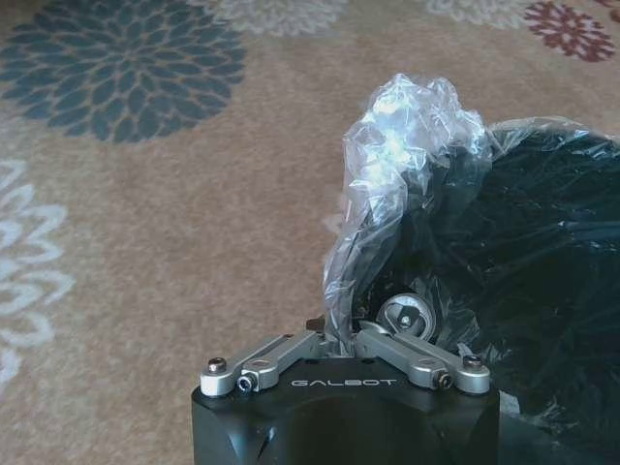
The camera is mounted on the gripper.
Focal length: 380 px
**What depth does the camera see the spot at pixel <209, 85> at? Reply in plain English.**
Close to 0.617 m.

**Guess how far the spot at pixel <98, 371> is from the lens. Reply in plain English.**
It's roughly 0.398 m from the lens.

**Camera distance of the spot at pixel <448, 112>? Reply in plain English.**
It's 0.187 m away.

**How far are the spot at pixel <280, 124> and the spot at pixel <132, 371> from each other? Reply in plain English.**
roughly 0.402 m

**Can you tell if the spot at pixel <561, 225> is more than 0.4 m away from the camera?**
No.

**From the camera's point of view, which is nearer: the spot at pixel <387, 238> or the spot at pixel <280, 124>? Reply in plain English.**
The spot at pixel <387, 238> is nearer.

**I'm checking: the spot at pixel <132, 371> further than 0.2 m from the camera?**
Yes.

